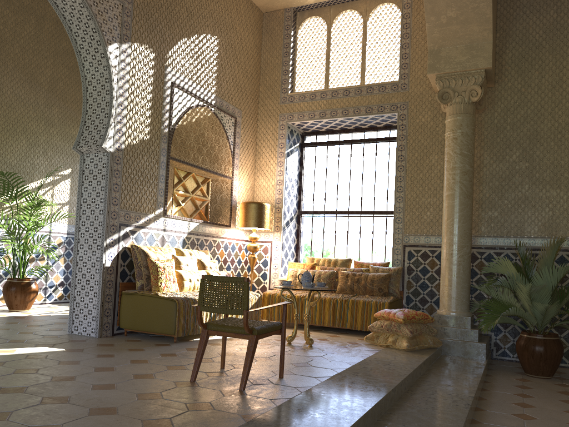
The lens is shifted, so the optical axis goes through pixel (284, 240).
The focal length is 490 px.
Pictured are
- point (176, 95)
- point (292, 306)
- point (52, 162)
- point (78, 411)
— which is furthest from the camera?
point (52, 162)

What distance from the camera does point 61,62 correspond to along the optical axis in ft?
43.9

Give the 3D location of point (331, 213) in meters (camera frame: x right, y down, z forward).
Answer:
(1.23, -0.71, 12.85)

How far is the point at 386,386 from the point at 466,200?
17.2ft

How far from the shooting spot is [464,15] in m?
9.38

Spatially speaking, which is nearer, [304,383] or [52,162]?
[304,383]

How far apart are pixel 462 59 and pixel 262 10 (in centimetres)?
575

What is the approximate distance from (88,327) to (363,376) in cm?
473

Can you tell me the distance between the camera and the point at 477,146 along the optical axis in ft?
34.5

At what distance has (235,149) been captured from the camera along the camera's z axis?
11.9m

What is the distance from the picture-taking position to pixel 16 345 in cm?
715

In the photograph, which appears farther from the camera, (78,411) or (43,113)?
(43,113)

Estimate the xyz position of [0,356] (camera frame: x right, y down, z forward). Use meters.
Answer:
(-3.67, 1.49, 6.35)

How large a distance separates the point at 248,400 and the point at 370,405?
123 cm

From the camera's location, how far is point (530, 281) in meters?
8.94

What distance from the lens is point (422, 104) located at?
36.3 ft

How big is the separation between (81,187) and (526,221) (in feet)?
28.2

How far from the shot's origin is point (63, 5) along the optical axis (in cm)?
793

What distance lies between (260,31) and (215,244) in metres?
5.90

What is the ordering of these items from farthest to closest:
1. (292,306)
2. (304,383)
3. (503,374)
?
(292,306) > (503,374) > (304,383)

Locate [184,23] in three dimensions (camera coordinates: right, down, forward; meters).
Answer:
(-2.04, -4.43, 10.01)

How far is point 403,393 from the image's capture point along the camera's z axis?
6.20m

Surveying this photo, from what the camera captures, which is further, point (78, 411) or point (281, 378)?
point (281, 378)
